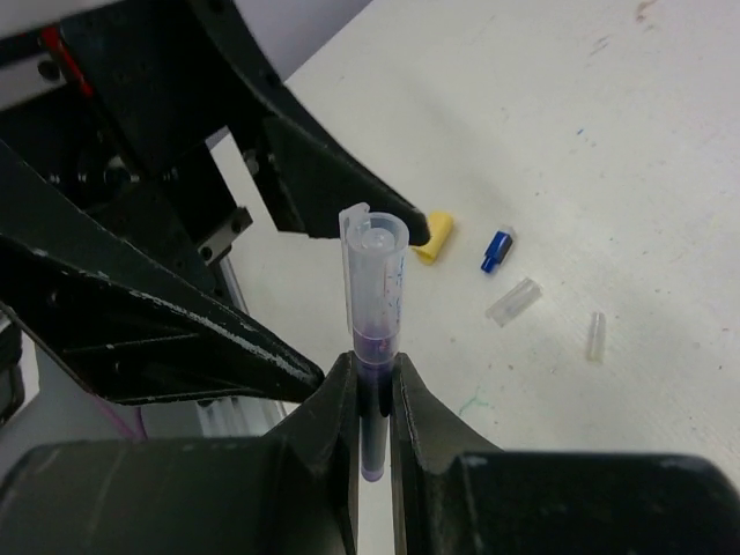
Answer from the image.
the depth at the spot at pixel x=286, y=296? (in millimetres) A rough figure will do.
461
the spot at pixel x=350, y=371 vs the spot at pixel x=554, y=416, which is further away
spot at pixel x=554, y=416
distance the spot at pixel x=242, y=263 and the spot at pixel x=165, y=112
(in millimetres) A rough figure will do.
367
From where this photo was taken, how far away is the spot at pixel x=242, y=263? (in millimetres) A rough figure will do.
511
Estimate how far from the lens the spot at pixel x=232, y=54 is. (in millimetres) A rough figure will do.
155
